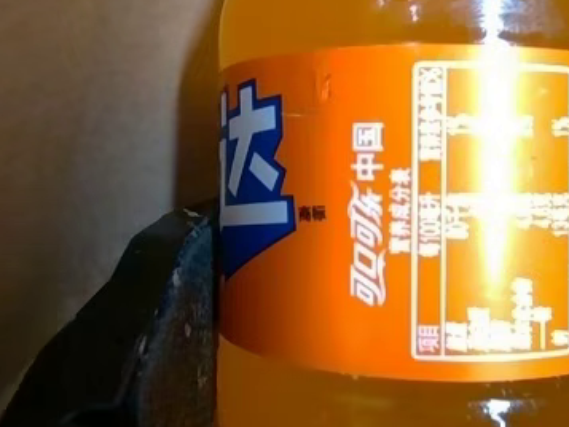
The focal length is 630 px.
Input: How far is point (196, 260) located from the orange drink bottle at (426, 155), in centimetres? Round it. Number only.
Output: 3
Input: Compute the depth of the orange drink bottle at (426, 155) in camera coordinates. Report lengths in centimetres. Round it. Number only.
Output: 7
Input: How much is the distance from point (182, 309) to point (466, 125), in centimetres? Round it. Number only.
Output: 4
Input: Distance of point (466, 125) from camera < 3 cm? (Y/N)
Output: N.
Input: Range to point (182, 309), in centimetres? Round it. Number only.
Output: 7
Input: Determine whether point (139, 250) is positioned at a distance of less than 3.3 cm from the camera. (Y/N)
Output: N.
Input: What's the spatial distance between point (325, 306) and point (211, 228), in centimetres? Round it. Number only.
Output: 2
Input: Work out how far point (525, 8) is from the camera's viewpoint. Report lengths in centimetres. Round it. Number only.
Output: 7
